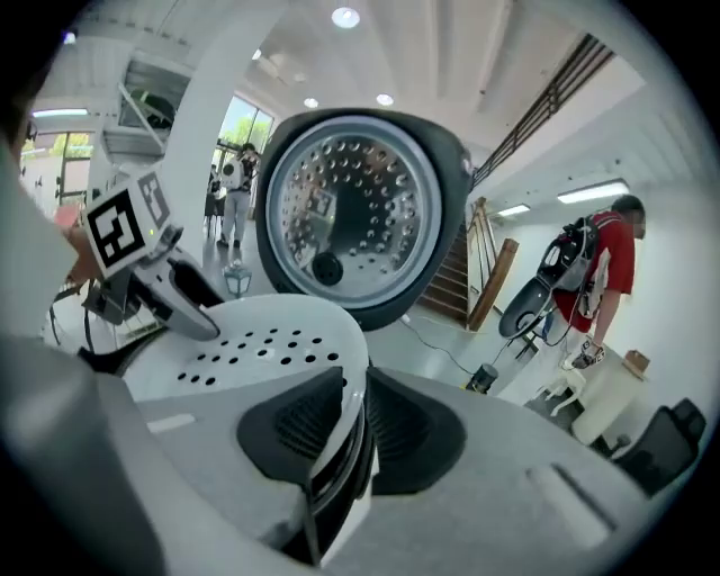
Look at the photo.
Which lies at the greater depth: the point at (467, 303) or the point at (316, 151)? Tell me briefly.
The more distant is the point at (467, 303).
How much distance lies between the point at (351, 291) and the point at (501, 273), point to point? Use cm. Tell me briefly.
231.0 centimeters
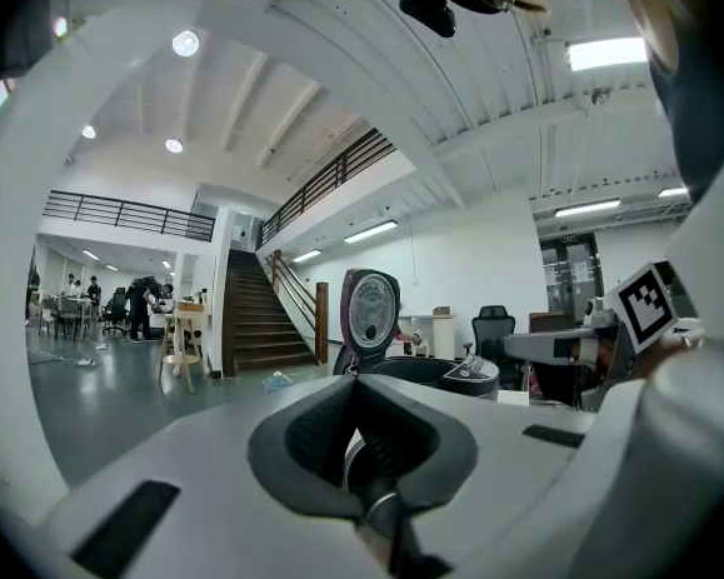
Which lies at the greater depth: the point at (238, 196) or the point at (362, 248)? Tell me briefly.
The more distant is the point at (238, 196).
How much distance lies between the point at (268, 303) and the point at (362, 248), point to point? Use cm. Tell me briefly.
224.6 centimeters
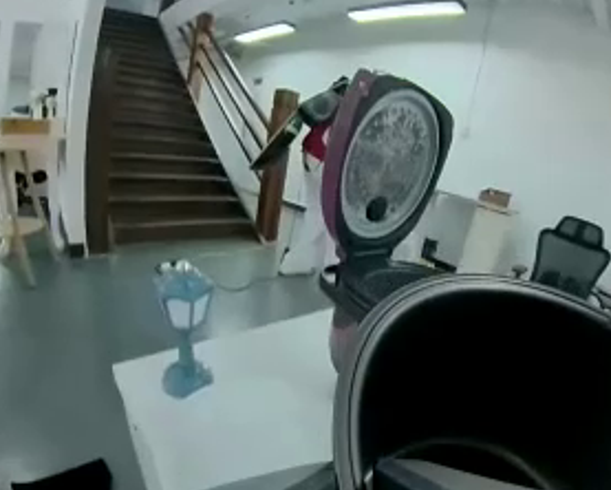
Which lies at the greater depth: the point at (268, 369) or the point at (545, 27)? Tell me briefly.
The more distant is the point at (545, 27).
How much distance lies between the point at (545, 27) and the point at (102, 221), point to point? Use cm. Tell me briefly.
358.0 centimeters
